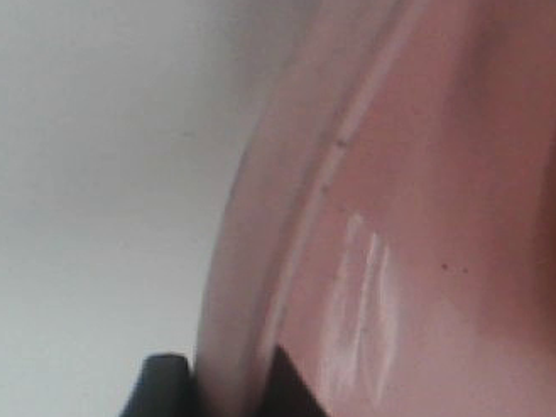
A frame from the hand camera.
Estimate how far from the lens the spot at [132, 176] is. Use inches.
7.7 inches
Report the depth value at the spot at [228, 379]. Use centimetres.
9.7 centimetres
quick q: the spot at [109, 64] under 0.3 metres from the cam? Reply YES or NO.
YES
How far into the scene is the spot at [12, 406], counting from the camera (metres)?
0.206 metres
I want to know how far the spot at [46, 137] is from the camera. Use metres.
0.186 metres
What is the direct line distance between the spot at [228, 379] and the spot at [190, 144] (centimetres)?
10.7 centimetres
